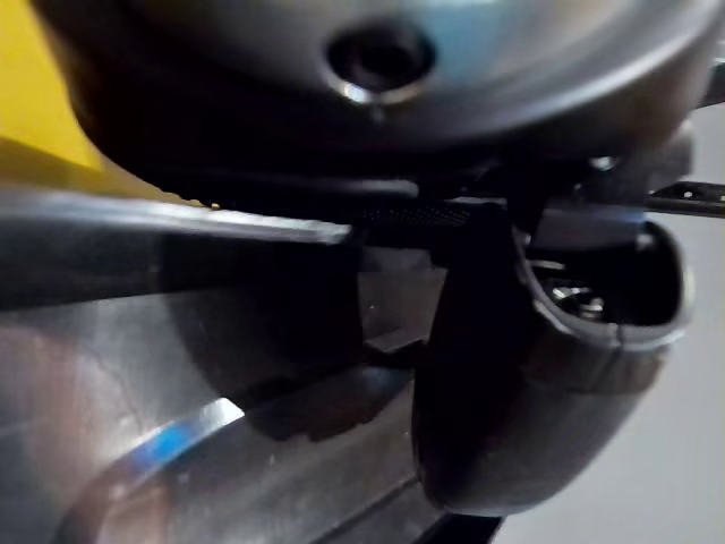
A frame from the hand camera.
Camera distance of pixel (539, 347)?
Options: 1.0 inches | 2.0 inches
2.0 inches
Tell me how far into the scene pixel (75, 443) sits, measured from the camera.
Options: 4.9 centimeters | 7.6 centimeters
7.6 centimeters
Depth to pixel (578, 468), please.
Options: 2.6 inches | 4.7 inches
2.6 inches
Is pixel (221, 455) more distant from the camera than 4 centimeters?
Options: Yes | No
Yes
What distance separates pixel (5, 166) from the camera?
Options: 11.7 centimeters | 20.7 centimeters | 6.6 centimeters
6.6 centimeters
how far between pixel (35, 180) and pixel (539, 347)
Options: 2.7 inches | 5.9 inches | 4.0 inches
4.0 inches
